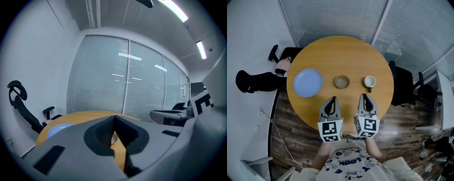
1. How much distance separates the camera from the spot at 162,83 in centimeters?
100.3 centimetres
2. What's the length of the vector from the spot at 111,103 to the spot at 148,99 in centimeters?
73.6 centimetres
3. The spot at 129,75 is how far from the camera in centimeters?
90.8 centimetres
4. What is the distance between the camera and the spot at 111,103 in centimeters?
88.3 centimetres
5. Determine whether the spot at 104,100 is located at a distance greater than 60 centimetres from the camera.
Yep
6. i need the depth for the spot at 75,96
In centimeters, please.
80.4 centimetres
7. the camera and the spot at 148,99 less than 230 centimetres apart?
Yep
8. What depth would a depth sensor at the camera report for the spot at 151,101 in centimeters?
96.5 centimetres
